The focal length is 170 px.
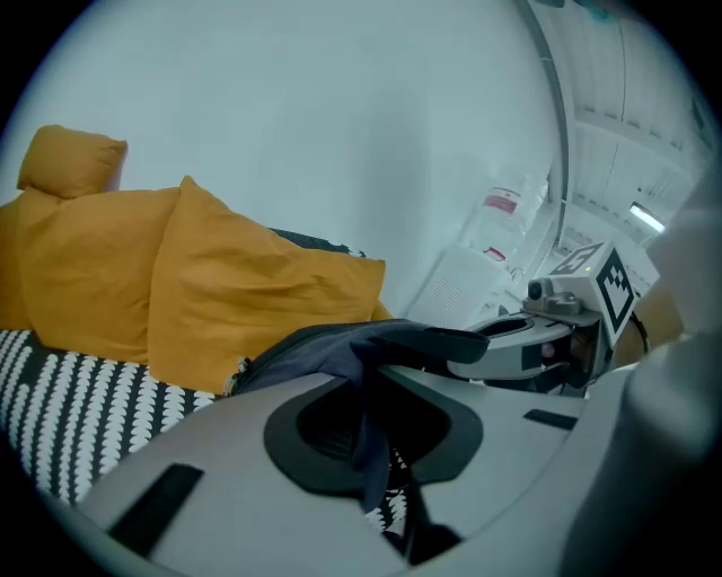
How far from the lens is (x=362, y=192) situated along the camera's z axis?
493 millimetres

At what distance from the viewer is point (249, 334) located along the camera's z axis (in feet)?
0.847

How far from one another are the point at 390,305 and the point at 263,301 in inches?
26.92

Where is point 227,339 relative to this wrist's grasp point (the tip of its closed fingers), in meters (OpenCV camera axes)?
(-0.235, 0.038, 0.126)

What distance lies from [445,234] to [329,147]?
0.640m

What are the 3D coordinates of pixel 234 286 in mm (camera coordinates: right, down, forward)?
(-201, 2, 230)

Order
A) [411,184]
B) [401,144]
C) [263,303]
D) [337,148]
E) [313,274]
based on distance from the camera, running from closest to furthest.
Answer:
[263,303]
[313,274]
[337,148]
[401,144]
[411,184]

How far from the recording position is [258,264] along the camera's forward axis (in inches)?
10.08

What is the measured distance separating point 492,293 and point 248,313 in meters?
0.839

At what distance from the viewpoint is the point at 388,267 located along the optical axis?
0.715m

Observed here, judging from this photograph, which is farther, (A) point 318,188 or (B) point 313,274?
(A) point 318,188

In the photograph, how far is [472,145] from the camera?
551mm

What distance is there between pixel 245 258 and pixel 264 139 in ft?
1.042

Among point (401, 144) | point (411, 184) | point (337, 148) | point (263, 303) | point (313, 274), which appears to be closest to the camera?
point (263, 303)

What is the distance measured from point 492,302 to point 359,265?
0.690 metres

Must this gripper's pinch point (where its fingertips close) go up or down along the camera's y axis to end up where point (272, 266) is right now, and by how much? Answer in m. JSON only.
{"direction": "up", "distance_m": 0.086}

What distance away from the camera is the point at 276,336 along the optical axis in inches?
11.32

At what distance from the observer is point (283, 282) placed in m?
0.288

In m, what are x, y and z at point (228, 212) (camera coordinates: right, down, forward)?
(-0.235, -0.129, 0.240)

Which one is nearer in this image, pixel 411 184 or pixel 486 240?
pixel 411 184

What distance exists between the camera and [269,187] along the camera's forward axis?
1.214 ft

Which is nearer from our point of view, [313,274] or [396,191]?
[313,274]

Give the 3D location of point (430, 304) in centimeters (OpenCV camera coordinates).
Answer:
(35.3, 10.1, 85.0)

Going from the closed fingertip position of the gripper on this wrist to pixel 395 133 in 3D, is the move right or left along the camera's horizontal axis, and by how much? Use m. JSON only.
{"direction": "right", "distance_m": 0.094}

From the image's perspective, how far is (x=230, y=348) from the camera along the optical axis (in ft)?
0.787

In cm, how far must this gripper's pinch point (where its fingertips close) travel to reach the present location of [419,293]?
86.1

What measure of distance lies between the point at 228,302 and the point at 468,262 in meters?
0.837
